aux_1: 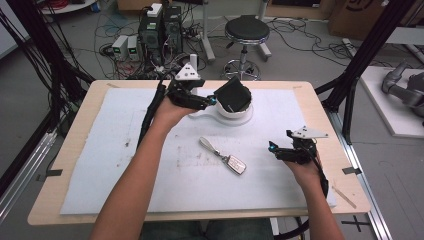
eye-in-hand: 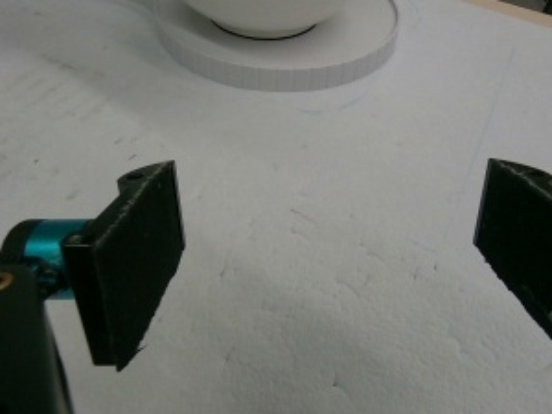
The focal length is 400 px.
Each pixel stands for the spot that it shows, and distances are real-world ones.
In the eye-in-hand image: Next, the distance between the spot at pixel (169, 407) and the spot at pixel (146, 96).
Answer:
about 166 mm
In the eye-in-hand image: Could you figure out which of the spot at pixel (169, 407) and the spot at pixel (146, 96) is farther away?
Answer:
the spot at pixel (146, 96)
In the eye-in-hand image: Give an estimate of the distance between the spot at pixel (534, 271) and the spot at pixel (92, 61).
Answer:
about 257 mm
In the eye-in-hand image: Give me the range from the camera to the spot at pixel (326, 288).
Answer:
about 155 mm
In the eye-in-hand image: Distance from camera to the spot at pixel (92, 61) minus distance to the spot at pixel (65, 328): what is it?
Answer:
about 107 mm
